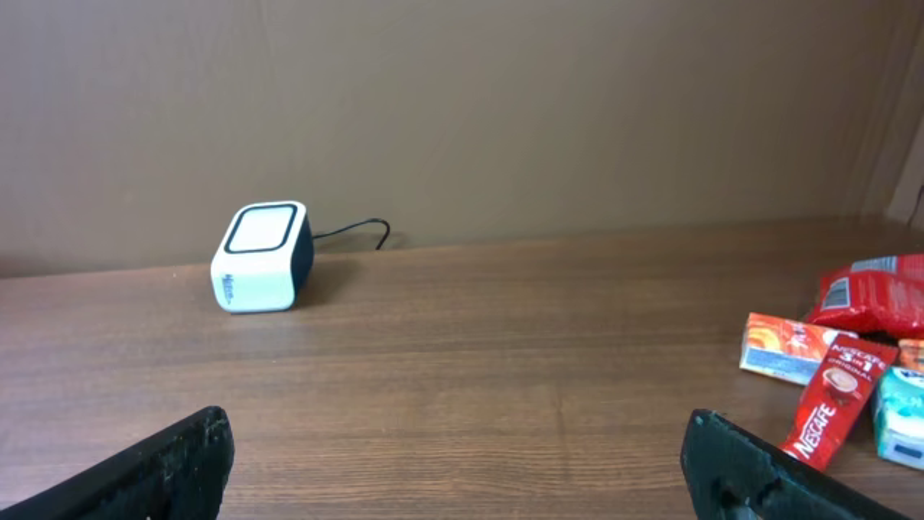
### how far is the red stick packet at x=858, y=360 off the gripper centerline, left or right?
Estimate: 0.278 metres right.

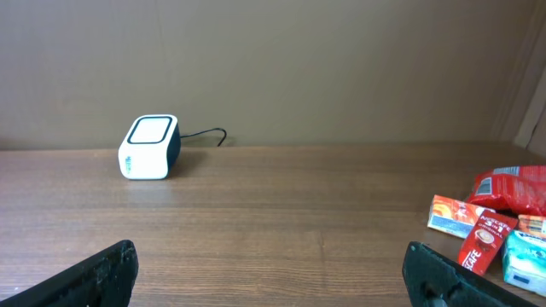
### how far is the red stick packet at x=493, y=226 off the gripper centerline, left or right?
Estimate: 0.266 metres right.

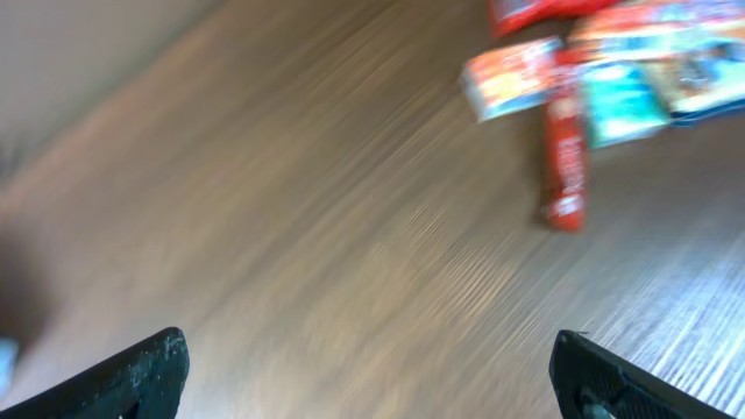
### how far is the red stick pack at x=565, y=139 off the gripper centerline, left or right?
Estimate: 0.163 metres right.

